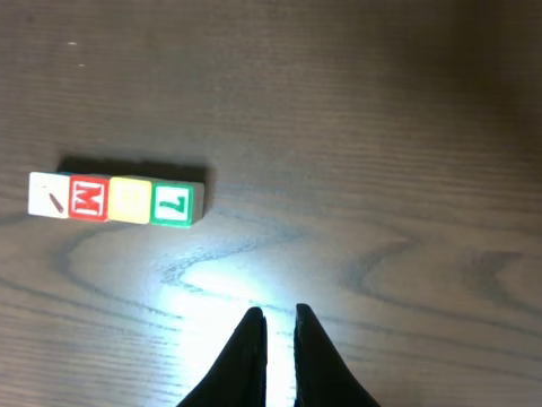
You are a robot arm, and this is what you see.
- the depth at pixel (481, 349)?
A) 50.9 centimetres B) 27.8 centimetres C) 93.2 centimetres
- B
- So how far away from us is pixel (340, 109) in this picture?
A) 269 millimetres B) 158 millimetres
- A
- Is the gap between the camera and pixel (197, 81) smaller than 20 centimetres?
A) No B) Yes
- A
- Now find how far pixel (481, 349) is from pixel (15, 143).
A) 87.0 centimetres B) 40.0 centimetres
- B
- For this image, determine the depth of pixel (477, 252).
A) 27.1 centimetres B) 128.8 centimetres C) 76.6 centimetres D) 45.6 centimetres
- A
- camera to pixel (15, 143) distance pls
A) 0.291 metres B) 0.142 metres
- A
